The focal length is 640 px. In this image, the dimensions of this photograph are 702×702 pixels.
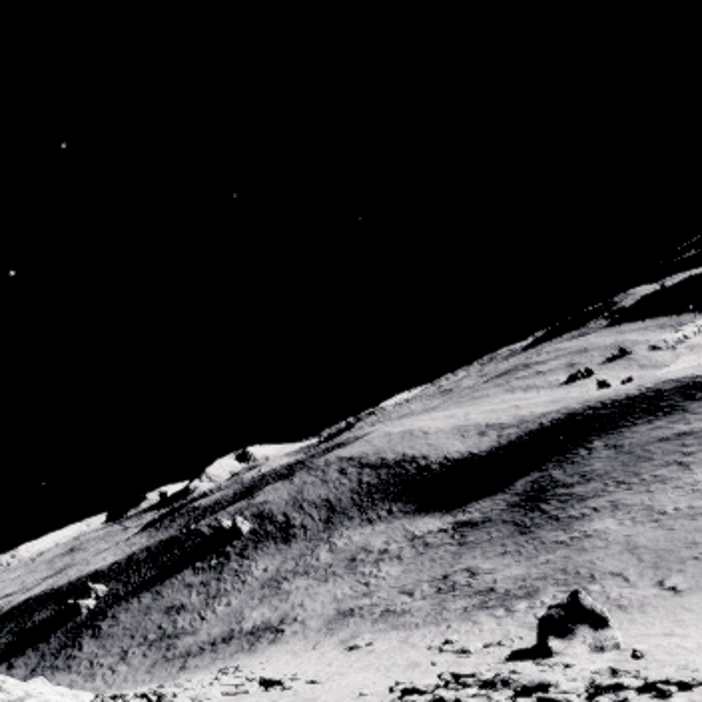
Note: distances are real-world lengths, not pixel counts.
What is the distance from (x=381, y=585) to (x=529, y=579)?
2216cm

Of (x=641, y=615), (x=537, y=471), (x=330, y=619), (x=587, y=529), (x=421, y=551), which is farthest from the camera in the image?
(x=537, y=471)

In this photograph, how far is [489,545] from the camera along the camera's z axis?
178 ft

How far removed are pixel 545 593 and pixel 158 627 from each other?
5656 centimetres

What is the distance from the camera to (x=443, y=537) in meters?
65.8

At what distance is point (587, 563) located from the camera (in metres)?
36.6

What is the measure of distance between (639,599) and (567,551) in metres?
12.9

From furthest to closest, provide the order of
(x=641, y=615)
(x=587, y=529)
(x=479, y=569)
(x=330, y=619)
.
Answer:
(x=330, y=619) > (x=479, y=569) > (x=587, y=529) > (x=641, y=615)

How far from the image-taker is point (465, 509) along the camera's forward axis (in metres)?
73.6

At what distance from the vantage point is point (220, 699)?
25.7 metres

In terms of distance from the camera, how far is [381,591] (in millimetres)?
56460

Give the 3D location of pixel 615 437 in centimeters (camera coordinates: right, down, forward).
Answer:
(2919, 1002, 6646)

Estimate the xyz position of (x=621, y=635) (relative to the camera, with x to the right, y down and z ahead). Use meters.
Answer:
(11.31, 11.99, 24.62)

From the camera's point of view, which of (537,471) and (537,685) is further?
(537,471)

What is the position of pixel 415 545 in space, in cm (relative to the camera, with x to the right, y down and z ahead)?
(744, 2179, 6778)

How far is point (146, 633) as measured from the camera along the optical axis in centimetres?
7577

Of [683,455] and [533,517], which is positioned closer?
[683,455]

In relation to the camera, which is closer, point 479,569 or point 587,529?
point 587,529

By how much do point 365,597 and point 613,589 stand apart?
30185mm

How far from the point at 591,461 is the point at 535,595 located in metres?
30.6

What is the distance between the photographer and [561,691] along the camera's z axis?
15.4m

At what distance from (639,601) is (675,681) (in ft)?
49.3

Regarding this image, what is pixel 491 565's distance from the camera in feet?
157
